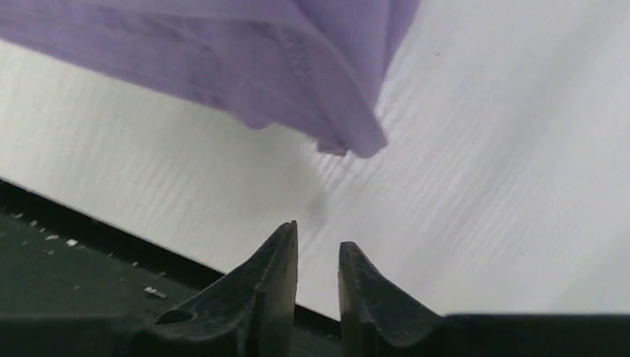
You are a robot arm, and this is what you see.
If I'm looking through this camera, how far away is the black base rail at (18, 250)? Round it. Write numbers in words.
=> sixteen centimetres
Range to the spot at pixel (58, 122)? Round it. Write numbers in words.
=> fifteen centimetres
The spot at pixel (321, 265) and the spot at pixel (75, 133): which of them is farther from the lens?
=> the spot at pixel (321, 265)
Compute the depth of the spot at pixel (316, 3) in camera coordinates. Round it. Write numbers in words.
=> fourteen centimetres
